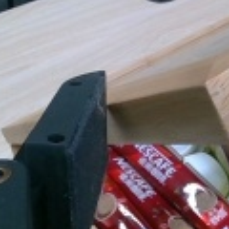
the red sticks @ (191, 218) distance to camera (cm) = 22.8
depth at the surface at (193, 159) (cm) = 27.1
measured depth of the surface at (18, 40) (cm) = 48.3
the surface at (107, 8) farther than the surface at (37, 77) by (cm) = 8.7
